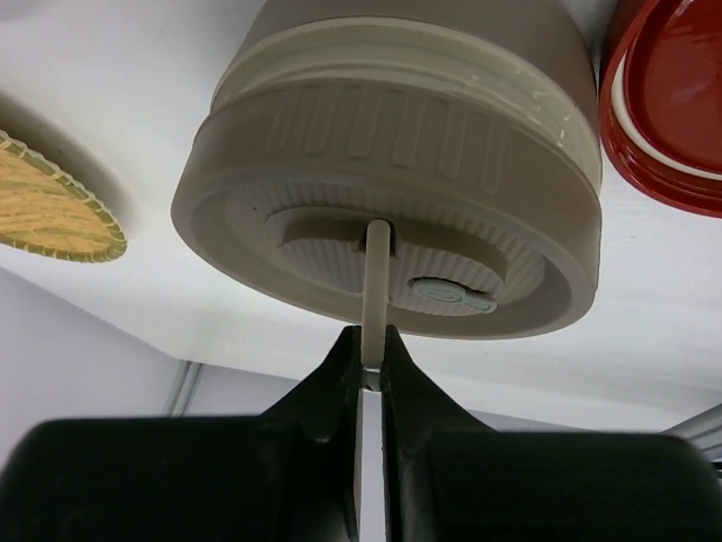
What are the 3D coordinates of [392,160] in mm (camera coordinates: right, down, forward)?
(6, -20, 81)

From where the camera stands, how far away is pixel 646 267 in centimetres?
21.9

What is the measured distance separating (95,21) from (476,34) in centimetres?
14.0

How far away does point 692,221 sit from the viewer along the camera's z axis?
7.18 inches

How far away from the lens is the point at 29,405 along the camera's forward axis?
0.547m

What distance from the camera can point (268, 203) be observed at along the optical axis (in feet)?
0.375

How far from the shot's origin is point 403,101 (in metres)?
0.084

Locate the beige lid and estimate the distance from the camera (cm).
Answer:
[385,135], 8.3 cm

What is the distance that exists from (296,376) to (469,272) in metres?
0.588

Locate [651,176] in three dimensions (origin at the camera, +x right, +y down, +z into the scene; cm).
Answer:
(9.7, -3.2, 15.1)

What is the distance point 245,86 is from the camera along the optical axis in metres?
0.105

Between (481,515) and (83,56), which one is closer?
(481,515)

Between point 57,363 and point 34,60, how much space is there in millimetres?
505

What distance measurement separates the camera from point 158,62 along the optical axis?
171mm

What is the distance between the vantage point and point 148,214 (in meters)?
0.292

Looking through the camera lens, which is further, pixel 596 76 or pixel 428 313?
pixel 428 313

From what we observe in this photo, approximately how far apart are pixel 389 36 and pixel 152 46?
113 millimetres

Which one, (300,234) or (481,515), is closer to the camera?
(481,515)
